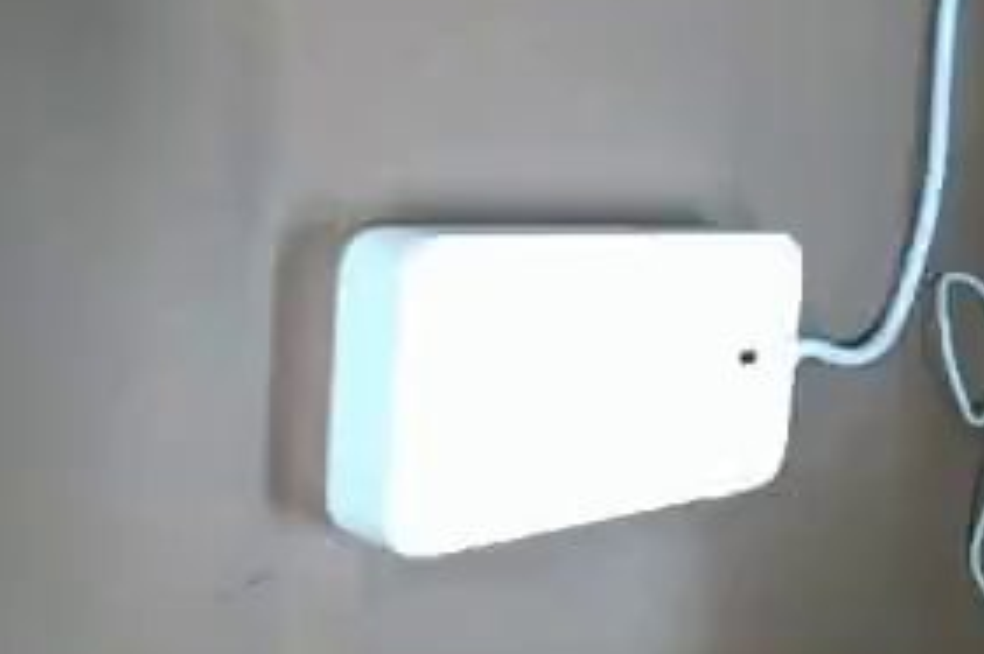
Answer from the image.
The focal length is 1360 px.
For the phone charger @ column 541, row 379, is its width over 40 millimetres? Yep
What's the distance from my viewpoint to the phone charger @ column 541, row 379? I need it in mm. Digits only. 383
